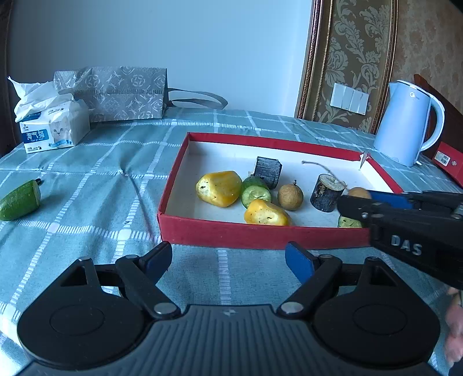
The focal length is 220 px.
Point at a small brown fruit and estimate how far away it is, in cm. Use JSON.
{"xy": [290, 193], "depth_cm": 22.2}
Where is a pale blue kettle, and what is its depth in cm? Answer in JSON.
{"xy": [399, 138], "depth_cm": 45.1}
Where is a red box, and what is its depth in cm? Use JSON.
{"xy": [235, 154], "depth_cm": 32.6}
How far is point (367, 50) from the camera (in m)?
0.557
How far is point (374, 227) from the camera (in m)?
0.105
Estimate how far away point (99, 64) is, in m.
0.567
